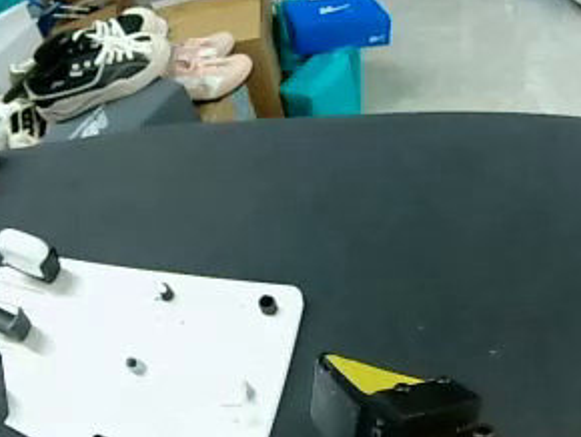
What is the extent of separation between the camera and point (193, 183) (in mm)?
386

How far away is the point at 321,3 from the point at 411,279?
1.243 meters

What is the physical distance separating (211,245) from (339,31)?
3.609 ft

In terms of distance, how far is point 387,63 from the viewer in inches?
67.97

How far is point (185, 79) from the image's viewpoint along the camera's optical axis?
0.847m

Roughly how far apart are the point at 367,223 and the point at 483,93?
4.857ft

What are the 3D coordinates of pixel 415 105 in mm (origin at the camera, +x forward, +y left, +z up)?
(1524, -494, 411)

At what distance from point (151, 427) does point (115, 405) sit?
0.107 ft

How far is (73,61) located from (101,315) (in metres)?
0.608

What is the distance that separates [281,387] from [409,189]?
0.185m

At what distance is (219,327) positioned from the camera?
11.10 inches

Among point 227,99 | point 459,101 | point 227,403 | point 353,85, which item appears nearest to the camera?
point 227,403

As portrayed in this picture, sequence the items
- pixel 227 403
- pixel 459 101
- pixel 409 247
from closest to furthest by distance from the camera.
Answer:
pixel 227 403
pixel 409 247
pixel 459 101

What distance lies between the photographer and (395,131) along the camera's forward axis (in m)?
0.384

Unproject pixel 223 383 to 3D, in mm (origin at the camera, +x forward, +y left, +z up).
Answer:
(255, 38, -106)

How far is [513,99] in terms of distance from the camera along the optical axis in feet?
4.826

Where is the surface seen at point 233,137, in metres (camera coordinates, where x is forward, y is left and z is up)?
(0.420, 0.056, 0.082)

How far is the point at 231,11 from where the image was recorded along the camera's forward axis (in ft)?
3.802

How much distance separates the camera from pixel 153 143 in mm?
439

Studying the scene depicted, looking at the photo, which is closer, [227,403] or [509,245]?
[227,403]

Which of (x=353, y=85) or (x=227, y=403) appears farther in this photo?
(x=353, y=85)

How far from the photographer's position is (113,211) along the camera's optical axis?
38.2 centimetres

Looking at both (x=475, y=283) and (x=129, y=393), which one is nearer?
(x=129, y=393)
